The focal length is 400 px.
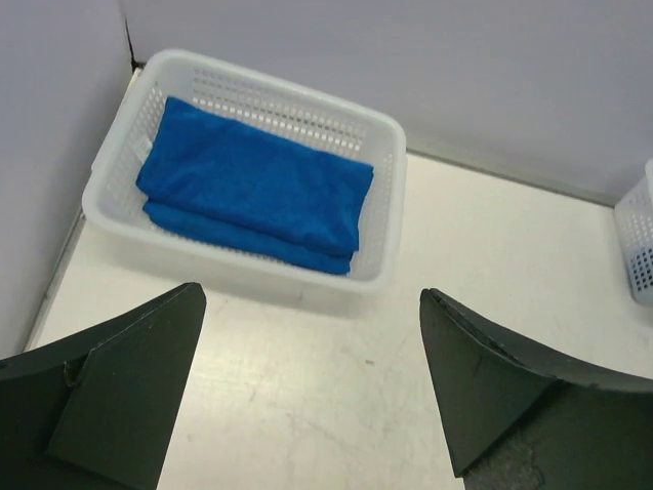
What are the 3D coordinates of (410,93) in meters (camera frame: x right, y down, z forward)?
(0.127, -0.229, 0.612)

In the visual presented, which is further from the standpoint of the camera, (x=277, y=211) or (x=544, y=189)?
(x=544, y=189)

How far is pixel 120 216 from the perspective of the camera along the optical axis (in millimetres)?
467

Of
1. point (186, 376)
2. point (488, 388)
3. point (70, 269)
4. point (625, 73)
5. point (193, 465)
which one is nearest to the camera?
point (488, 388)

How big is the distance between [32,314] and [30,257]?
6.8cm

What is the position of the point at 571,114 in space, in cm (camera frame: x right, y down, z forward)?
(37.5, -20.0, 61.5)

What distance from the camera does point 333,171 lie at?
22.50 inches

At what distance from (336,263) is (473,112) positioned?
0.332m

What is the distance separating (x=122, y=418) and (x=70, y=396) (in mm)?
22

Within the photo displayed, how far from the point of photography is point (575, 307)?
648 mm

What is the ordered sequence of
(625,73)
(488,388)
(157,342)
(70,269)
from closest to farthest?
(488,388), (157,342), (70,269), (625,73)

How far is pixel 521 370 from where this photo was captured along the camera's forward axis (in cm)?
7.4

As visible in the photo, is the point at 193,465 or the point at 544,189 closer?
the point at 193,465

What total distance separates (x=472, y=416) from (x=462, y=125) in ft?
2.104

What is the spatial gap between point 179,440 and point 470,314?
16.94 inches

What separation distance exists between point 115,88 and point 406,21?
0.415m

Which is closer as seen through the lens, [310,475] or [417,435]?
[310,475]

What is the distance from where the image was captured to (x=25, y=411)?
0.063 metres

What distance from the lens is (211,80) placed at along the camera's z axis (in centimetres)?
52.6

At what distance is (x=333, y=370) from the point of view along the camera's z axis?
0.511 m

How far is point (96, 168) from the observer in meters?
0.432

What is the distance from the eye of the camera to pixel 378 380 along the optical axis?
0.520 metres

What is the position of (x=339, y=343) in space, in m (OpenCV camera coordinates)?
(0.017, 0.129, 0.527)
